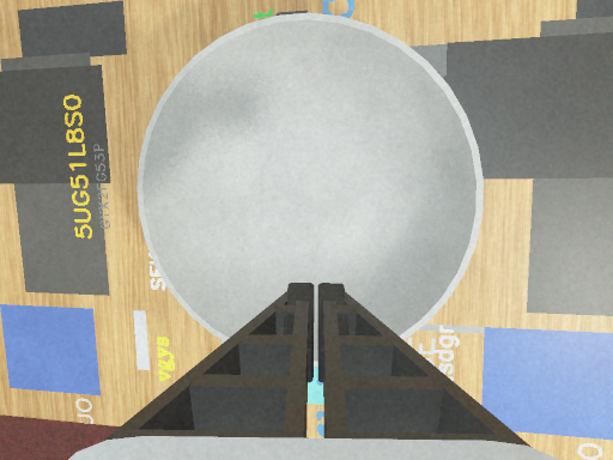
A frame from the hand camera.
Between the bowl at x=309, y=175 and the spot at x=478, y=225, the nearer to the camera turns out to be the spot at x=478, y=225.
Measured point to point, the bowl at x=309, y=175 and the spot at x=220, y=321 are 9 cm apart.
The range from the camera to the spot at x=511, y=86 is 25 cm.
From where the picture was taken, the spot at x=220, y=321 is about 26 cm away.
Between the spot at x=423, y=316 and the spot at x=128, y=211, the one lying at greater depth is the spot at x=128, y=211.
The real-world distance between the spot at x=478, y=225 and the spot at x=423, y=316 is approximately 5 cm.
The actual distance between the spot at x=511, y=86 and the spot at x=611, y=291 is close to 12 cm.
